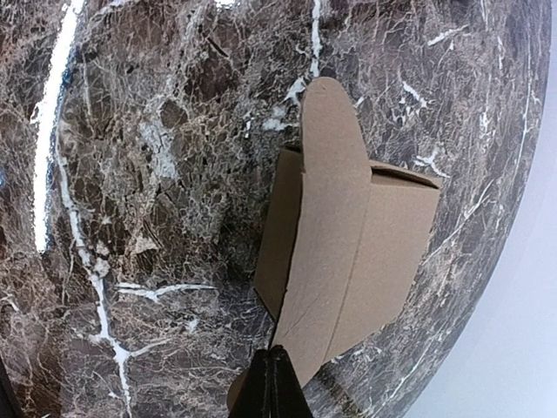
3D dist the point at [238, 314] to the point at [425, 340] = 34.6 cm
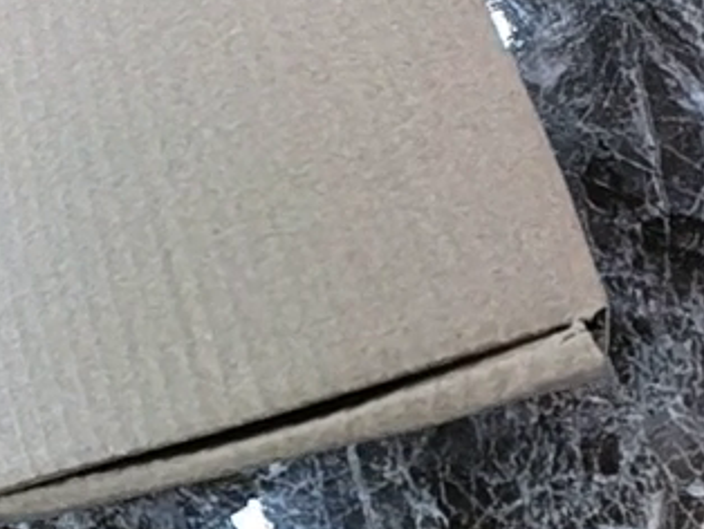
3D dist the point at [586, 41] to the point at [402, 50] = 7.3 cm
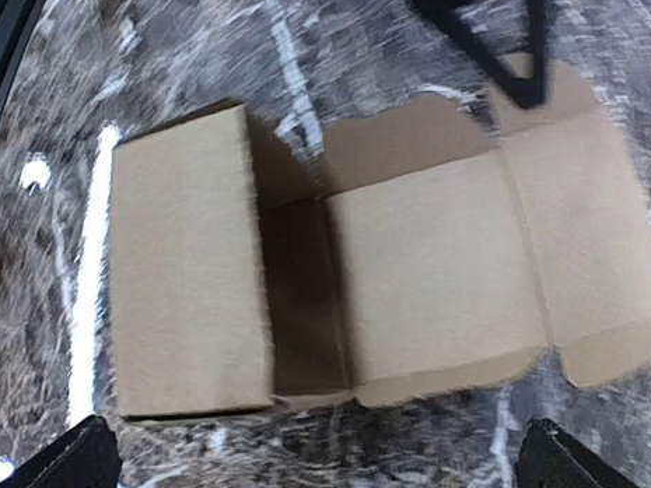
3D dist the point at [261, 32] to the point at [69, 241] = 19.6 cm
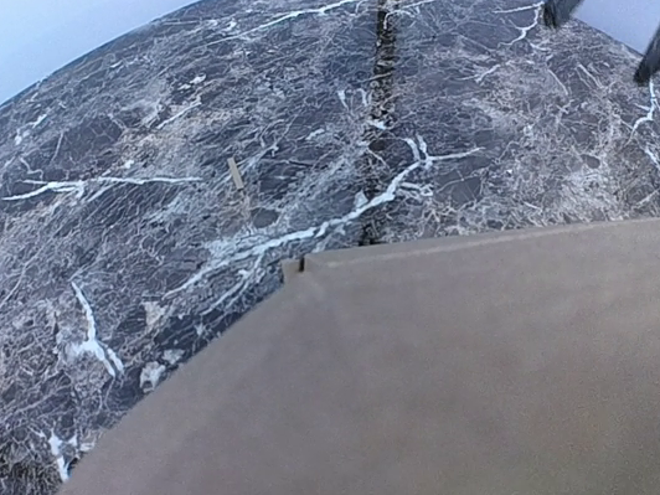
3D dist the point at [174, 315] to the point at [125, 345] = 3.1 cm
